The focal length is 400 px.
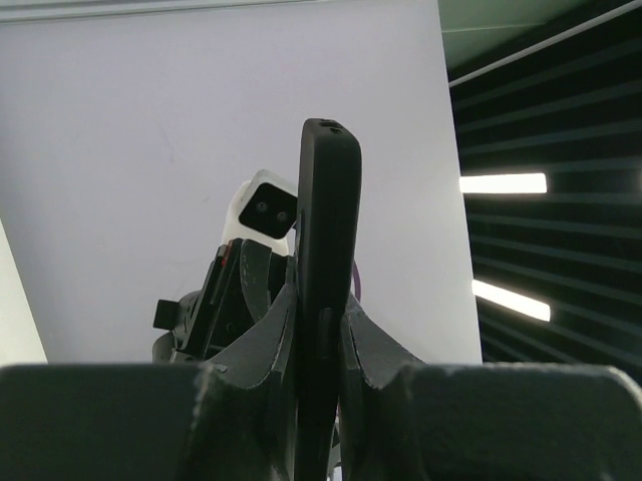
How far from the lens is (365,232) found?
2.797 feet

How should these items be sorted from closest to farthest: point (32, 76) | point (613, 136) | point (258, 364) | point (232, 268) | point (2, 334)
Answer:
point (258, 364)
point (232, 268)
point (2, 334)
point (32, 76)
point (613, 136)

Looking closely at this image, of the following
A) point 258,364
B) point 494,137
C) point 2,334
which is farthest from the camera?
point 494,137

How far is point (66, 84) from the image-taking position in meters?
0.697

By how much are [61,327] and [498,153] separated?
2546 millimetres

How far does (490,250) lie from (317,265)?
3.089 metres

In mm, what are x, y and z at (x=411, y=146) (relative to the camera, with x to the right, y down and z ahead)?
(192, -220, 864)

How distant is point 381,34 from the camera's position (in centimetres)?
83.0

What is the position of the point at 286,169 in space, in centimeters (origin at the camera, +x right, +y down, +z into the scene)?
(-7.9, -15.9, 81.4)

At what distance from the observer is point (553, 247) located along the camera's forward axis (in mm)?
2353

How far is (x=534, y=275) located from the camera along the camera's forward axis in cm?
258.0

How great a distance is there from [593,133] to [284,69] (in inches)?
70.30

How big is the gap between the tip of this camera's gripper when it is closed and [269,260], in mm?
116

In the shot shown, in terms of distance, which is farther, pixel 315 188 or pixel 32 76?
pixel 32 76

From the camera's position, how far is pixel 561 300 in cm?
242.2

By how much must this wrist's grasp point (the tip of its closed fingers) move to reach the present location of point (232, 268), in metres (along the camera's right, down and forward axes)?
(-0.059, -0.003, 0.109)

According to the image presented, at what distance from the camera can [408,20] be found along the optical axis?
844 millimetres

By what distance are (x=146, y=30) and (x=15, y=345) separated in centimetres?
58.1

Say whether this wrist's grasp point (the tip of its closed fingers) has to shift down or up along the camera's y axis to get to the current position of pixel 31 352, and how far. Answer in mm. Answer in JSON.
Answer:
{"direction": "down", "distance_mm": 151}

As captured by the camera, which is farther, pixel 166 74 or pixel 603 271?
pixel 603 271

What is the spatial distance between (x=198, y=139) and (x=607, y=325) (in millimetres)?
2389

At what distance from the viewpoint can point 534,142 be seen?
2.241 metres

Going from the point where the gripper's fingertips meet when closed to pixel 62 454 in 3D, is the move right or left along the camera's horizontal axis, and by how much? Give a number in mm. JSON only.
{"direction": "left", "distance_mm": 18}

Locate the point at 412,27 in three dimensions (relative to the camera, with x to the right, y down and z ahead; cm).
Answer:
(19.2, -47.6, 84.8)

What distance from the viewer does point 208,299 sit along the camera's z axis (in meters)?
0.262

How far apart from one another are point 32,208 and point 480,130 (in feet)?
8.466

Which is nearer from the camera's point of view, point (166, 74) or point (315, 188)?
point (315, 188)
